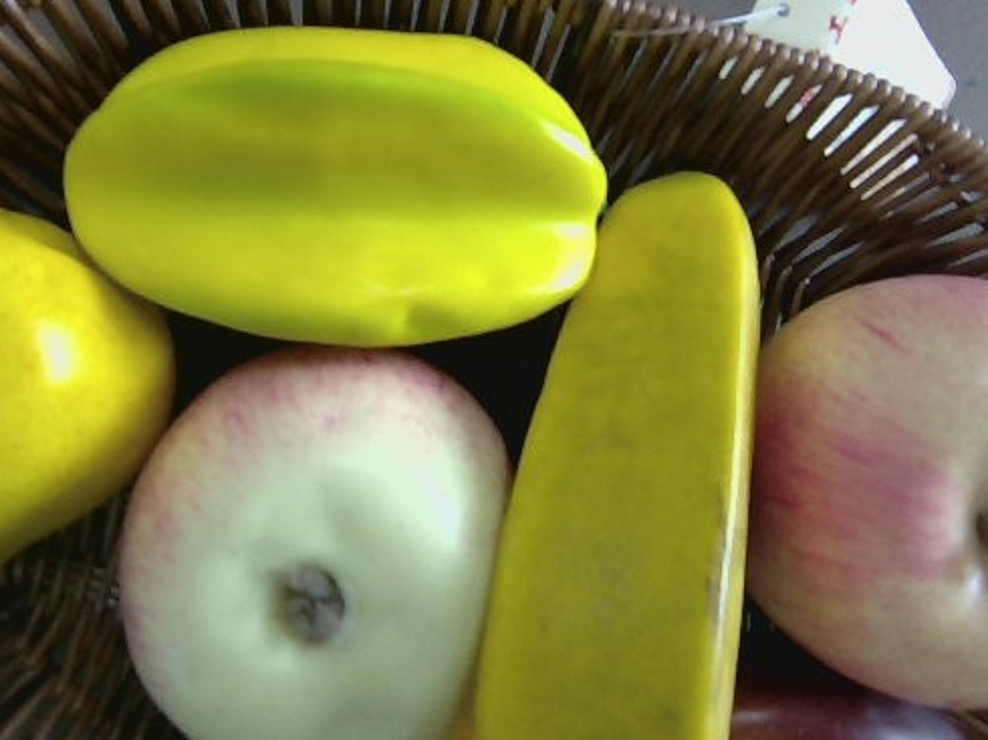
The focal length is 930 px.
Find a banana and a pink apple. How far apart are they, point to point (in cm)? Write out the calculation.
Banana: pixel (613, 624), depth ≈ 14.3 cm
Pink apple: pixel (904, 434), depth ≈ 16.1 cm
Difference in the image plane ≈ 6.0 cm
Depth difference = 16.1 − 14.3 = 1.8 cm
Total distance = √(difference in the image plane² + depth difference²) = √(6.0² + 1.8²) = 6.3 cm
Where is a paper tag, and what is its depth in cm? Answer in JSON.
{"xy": [849, 15], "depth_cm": 21.2}
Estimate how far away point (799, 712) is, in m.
0.182
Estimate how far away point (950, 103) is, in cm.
24.3
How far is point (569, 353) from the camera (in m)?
0.173
